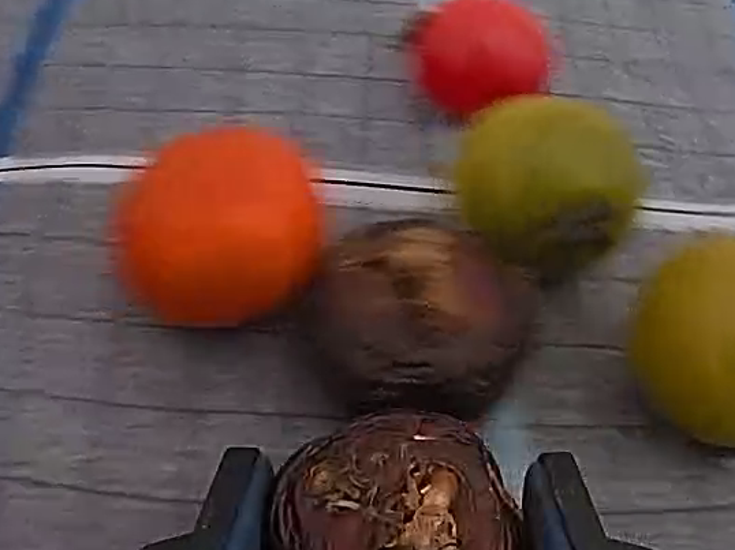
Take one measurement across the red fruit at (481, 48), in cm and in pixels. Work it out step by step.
Physical size ≈ 3.1 cm
Edges: (413, 72), (544, 27)
Size in the image = √((544 - 413)² + (72 - 27)²) = 139 px
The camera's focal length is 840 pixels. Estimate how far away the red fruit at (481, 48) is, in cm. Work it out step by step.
Distance = focal length × physical size / size in the image = 840 × 3.1 / 139 = 18.7 cm
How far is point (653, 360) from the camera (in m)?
0.13
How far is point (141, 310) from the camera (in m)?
0.15
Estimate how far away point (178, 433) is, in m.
0.14
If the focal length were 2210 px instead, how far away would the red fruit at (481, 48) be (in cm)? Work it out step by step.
Distance = focal length × physical size / size in the image = 2210 × 3.1 / 139 = 49.3 cm
